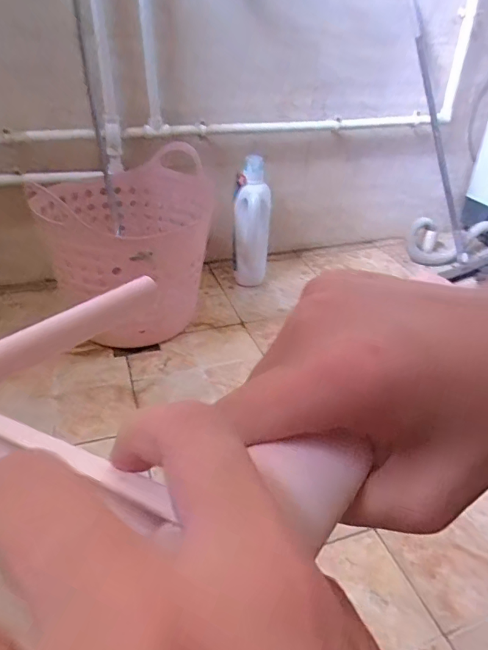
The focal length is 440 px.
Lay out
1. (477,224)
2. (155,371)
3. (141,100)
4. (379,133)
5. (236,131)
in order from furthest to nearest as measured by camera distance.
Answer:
(477,224) → (379,133) → (236,131) → (141,100) → (155,371)

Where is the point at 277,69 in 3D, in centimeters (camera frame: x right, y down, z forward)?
(8.8, -67.6, 116.6)

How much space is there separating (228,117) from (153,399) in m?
0.86

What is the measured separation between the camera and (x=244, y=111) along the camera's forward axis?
1258 mm

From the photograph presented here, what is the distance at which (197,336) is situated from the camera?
1.07 m

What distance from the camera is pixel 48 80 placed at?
0.95 m

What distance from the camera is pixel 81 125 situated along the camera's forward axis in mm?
983

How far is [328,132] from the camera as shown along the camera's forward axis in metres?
1.22

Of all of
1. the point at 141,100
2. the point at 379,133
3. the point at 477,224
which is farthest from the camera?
the point at 477,224

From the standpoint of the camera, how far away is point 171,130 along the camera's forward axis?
107.8cm

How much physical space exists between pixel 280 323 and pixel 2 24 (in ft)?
2.85

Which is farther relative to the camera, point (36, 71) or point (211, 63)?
point (211, 63)

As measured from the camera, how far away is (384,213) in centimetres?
147.9

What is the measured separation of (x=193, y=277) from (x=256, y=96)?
0.54 meters

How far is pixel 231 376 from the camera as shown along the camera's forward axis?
0.95 meters

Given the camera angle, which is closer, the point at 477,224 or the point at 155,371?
the point at 155,371

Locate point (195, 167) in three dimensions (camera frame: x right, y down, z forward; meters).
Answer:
(-0.117, -0.380, 1.062)

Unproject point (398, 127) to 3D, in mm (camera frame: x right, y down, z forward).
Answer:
(454, -581, 1293)

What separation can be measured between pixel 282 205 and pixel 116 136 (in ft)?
1.68

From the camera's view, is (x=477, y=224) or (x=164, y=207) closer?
(x=164, y=207)

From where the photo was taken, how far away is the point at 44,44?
0.91m

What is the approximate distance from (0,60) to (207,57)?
0.51 m

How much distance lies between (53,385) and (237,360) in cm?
38.9
